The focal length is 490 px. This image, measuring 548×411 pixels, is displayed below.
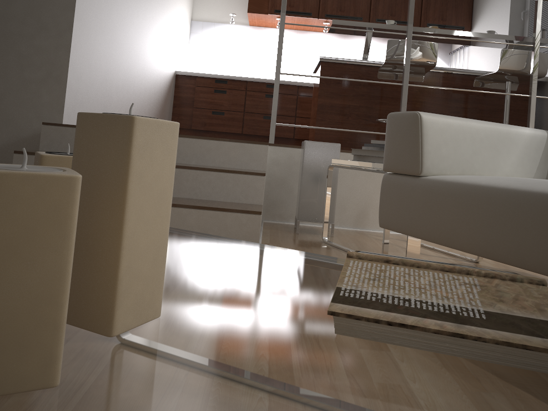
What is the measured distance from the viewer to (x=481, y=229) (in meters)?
1.28

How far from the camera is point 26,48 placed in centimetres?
273

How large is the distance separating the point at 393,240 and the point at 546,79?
250 centimetres

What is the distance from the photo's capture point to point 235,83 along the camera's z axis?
5.66 metres

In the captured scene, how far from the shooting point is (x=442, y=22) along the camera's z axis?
18.3 feet

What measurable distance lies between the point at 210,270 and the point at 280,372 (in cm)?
29

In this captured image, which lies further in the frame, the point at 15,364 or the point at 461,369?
the point at 461,369

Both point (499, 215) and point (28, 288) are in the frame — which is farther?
point (499, 215)

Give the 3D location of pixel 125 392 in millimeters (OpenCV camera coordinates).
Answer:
(-96, 119, 336)

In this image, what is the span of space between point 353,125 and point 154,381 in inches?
152

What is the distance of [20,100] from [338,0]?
403 cm

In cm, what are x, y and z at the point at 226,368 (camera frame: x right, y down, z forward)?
(-4, 12, 38)

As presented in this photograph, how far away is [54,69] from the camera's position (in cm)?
274

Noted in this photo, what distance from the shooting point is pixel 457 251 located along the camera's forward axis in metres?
2.46

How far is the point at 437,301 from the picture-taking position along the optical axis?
1.52 feet

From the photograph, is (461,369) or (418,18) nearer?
(461,369)

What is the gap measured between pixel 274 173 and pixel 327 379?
246 centimetres

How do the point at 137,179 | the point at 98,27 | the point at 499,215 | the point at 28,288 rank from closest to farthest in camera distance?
the point at 28,288 < the point at 137,179 < the point at 499,215 < the point at 98,27

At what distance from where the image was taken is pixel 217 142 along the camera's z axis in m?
2.55

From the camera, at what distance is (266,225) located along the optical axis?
8.87 feet

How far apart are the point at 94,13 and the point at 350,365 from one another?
3.16 meters

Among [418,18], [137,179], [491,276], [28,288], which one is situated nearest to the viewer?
[28,288]

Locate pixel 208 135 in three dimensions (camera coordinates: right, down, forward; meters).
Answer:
(-0.78, -0.83, 5.76)
